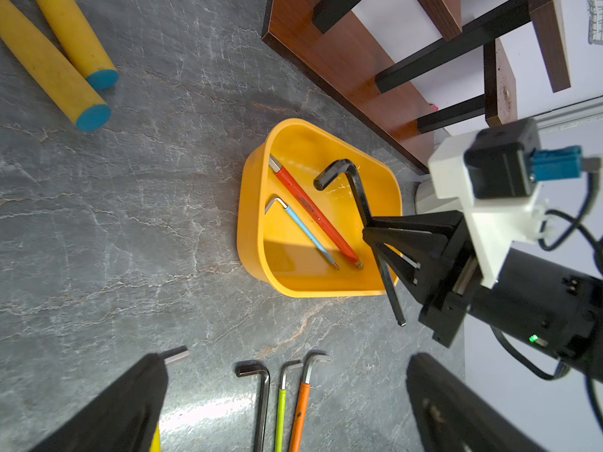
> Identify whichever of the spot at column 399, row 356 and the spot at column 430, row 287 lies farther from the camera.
spot at column 399, row 356
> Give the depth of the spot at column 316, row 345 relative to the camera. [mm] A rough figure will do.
336
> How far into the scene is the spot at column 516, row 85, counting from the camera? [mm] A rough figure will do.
579
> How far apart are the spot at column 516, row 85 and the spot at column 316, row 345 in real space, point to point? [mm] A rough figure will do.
661
